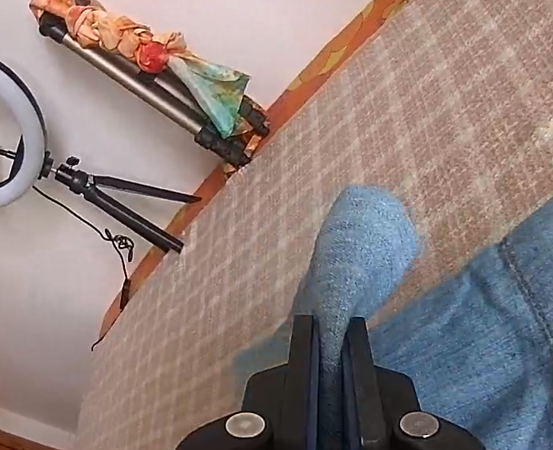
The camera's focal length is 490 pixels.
Q1. How far away from the viewer does the point at (x=165, y=162) sit?
A: 493 millimetres
B: 696 millimetres
A1. B

Q2. How far away from the viewer does the point at (x=442, y=401) sit?
A: 46 millimetres
B: 176 millimetres
C: 23 millimetres
D: 90 millimetres
A2. B

Q3. How far away from the viewer does the point at (x=258, y=397) sit?
A: 51 millimetres
B: 95 millimetres
C: 27 millimetres
A3. B

Q4. How far away from the viewer does the point at (x=64, y=406) sit?
A: 953 millimetres
B: 1635 millimetres
A4. B

Q5. How far away from the viewer does the point at (x=368, y=13) sit?
A: 332 millimetres
B: 489 millimetres
C: 225 millimetres
A5. B

Q6. How far away from the viewer does the point at (x=464, y=101) sit?
A: 35 millimetres
B: 72 millimetres
C: 294 millimetres
D: 145 millimetres
A6. C

